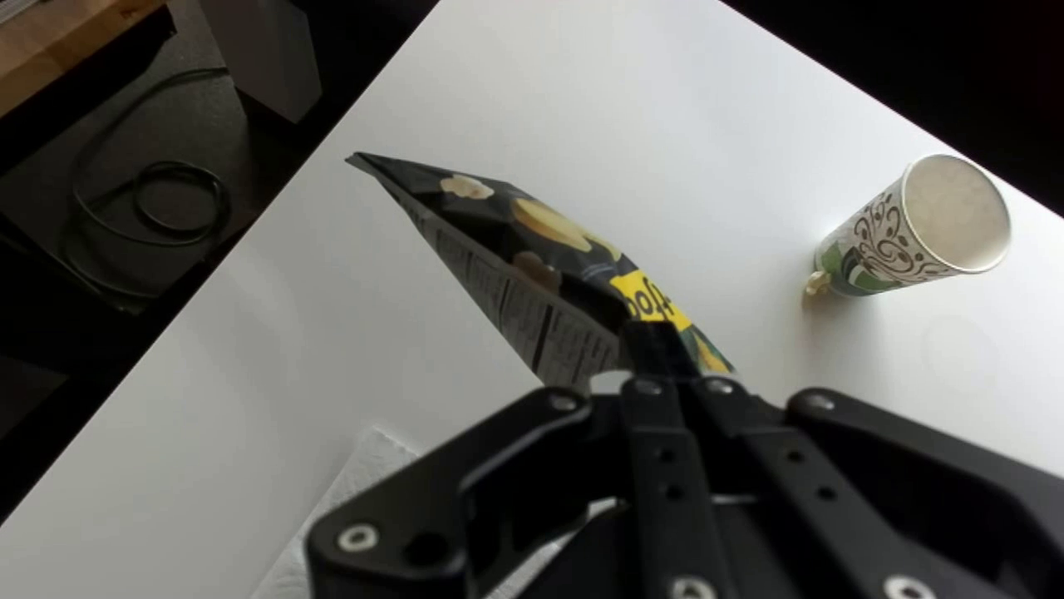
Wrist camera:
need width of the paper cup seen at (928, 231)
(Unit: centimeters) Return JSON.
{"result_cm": 7.6}
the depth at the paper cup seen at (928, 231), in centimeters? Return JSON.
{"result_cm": 45.1}
